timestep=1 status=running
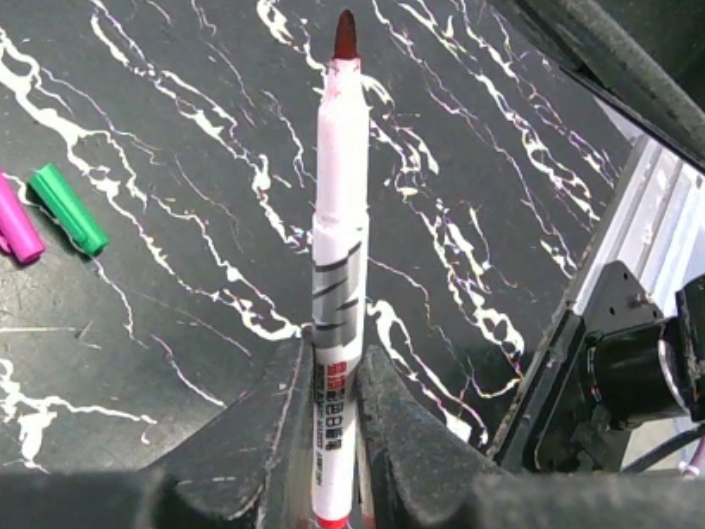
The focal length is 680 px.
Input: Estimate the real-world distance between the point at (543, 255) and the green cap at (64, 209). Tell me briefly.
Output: Roughly 12.6 inches in a straight line.
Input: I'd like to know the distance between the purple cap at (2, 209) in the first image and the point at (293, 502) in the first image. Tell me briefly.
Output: Just about 8.4 inches.
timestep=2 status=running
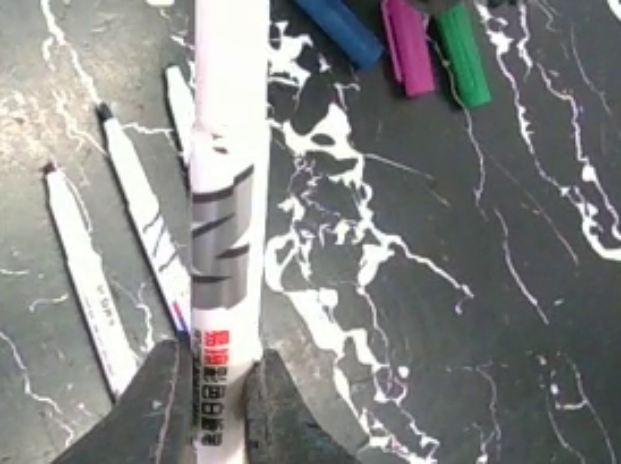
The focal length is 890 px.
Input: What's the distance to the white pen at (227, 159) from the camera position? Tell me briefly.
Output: About 4.5 inches from the camera.
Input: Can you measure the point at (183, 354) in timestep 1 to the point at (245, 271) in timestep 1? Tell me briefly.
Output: Around 2.1 inches, point to point.
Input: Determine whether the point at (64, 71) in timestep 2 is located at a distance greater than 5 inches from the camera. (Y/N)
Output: Y.
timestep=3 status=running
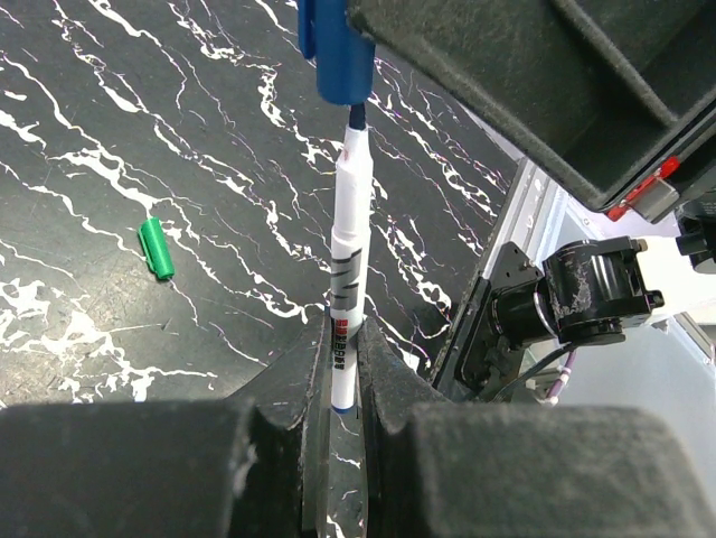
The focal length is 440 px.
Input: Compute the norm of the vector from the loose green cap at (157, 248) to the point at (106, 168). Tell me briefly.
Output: approx 2.7 inches
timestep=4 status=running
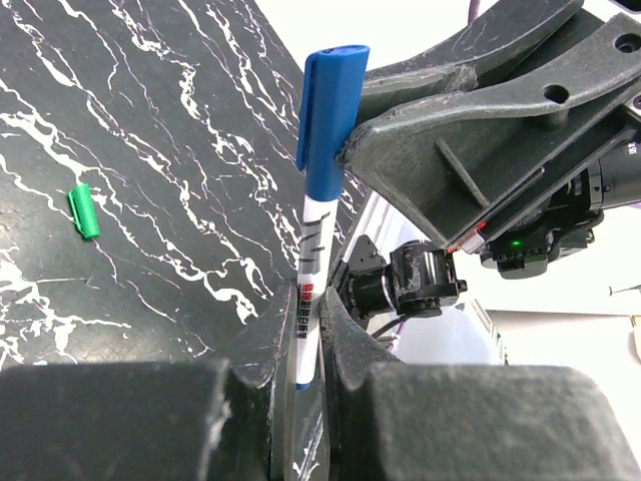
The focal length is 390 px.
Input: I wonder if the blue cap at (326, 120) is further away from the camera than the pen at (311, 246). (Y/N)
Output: N.
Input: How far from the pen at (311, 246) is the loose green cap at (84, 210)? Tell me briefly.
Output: About 9.7 inches apart.
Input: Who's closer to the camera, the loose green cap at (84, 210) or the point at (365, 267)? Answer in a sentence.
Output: The loose green cap at (84, 210) is in front.
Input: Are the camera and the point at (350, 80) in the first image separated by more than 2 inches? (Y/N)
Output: Y.
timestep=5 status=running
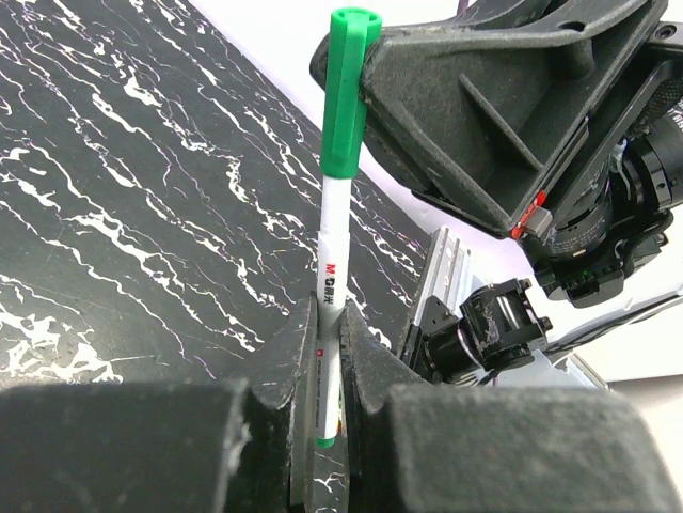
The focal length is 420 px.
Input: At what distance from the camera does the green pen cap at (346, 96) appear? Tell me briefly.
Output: Somewhere near 4.1 inches.
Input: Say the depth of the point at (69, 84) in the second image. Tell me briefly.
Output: About 11.8 inches.
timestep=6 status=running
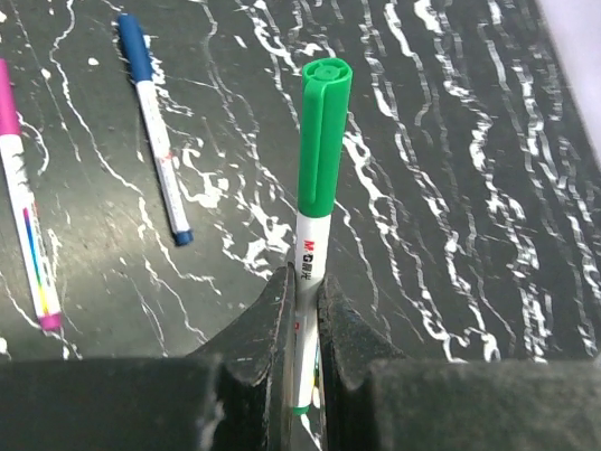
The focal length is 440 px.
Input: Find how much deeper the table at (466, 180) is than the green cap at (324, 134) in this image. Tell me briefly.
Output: Looks like 12.2 inches.
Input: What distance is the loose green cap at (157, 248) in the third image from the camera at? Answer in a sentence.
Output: It's about 11.6 inches away.
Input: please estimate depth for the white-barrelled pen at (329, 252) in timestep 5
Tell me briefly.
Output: Depth: 5.1 inches.
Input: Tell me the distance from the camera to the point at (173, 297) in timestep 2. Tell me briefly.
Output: Somewhere near 11.9 inches.
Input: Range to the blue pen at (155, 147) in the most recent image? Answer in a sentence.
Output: The blue pen at (155, 147) in the most recent image sits about 10.3 inches away.
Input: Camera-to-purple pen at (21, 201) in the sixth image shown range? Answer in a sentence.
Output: The purple pen at (21, 201) in the sixth image shown sits about 8.7 inches away.
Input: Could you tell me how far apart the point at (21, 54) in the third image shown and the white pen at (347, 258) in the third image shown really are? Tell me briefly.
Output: Around 12.7 inches, point to point.
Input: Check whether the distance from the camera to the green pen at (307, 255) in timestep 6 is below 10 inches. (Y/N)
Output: Y.
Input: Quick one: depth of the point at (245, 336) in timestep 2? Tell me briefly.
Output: Around 5.3 inches.
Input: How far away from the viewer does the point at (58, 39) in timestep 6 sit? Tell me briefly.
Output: Close to 9.9 inches.
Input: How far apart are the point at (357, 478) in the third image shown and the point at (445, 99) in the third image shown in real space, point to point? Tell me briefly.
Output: About 18.0 inches.
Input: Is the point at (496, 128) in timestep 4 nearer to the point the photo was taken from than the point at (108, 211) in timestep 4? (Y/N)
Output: Y.
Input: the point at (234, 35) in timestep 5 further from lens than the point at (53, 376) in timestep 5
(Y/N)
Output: Y.
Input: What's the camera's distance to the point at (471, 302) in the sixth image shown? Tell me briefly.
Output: Approximately 15.5 inches.
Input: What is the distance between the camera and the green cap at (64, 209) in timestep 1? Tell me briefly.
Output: 10.8 inches from the camera.
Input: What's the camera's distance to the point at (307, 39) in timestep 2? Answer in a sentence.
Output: It's roughly 13.3 inches from the lens.
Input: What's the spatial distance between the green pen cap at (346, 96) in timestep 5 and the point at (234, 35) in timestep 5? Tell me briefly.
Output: Close to 25.4 inches.
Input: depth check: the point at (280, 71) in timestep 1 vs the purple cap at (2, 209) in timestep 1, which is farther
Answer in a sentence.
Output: The point at (280, 71) in timestep 1 sits farther back.
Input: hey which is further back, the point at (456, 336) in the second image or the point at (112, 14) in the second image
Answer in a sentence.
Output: It would be the point at (456, 336) in the second image.
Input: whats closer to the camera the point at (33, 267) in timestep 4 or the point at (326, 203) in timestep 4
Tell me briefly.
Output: Closer: the point at (326, 203) in timestep 4
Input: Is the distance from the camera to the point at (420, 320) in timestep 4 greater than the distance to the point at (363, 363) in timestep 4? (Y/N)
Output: Y.
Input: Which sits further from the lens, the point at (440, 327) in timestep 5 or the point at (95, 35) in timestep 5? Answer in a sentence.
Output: It would be the point at (440, 327) in timestep 5.
